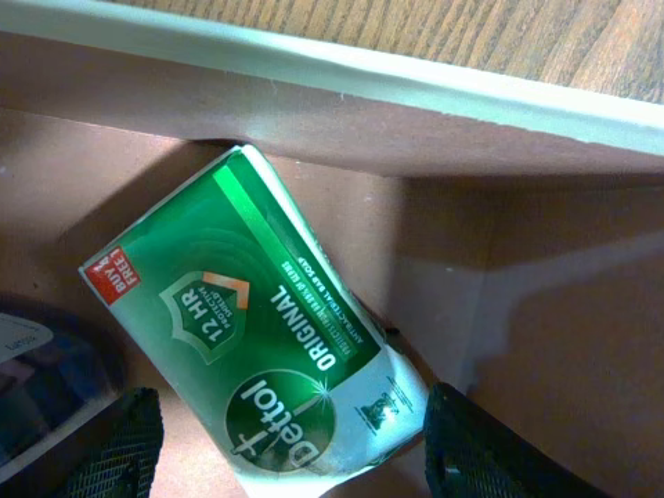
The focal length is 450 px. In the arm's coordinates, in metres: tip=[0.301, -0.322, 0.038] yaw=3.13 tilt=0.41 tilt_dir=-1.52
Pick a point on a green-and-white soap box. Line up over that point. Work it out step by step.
Green-and-white soap box: pixel (237, 325)
Going straight down, the gripper lands at: (279, 385)
Error right in the image ≈ -0.010 m
Error up in the image ≈ 0.014 m
Image right, in the arm's axes = (cos(yaw), sin(yaw)) = (cos(3.13), sin(3.13)) = (-1.000, 0.012)
Image up, in the arm's axes = (-sin(yaw), cos(yaw)) = (-0.012, -1.000)
Move = error right × image right + error up × image up = -0.010 × (-1.000, 0.012) + 0.014 × (-0.012, -1.000) = (0.010, -0.014) m
Target = tip + move = (0.301, -0.322) + (0.010, -0.014) = (0.311, -0.336) m
Distance to move = √(0.010² + (-0.014)²) = 0.017 m
Already lined up (within 0.02 m)? 0.017 < 0.02, so yes
